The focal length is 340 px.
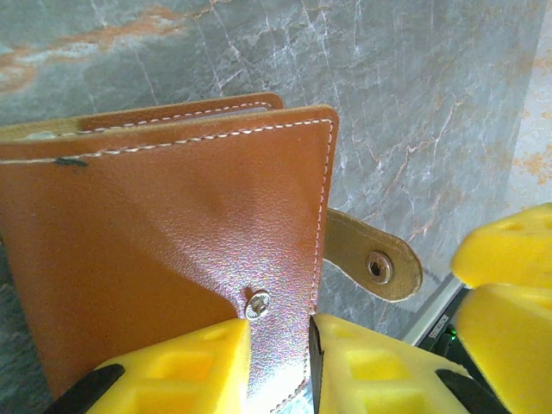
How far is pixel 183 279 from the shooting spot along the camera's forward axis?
0.075m

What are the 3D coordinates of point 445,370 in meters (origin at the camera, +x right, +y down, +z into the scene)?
(0.032, 0.030, 0.062)

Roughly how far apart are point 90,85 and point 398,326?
10.07 inches

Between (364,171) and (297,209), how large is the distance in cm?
8.5

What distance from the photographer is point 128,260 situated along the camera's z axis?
0.066m

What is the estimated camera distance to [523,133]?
1.652 feet

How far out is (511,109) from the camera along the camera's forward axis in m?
0.400

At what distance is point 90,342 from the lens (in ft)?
0.219

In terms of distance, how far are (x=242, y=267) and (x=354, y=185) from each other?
3.57 inches

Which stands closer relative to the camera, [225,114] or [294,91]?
[225,114]

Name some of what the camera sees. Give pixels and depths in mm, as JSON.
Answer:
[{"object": "card holder", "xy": [156, 234], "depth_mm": 68}]

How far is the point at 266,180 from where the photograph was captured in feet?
0.262

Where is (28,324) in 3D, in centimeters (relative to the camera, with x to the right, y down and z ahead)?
(-4.6, 2.2, 6.3)

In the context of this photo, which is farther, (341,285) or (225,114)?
(341,285)

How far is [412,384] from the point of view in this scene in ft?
0.190

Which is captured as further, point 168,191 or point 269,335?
point 269,335

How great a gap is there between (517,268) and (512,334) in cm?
3.6

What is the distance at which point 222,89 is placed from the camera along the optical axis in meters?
0.093
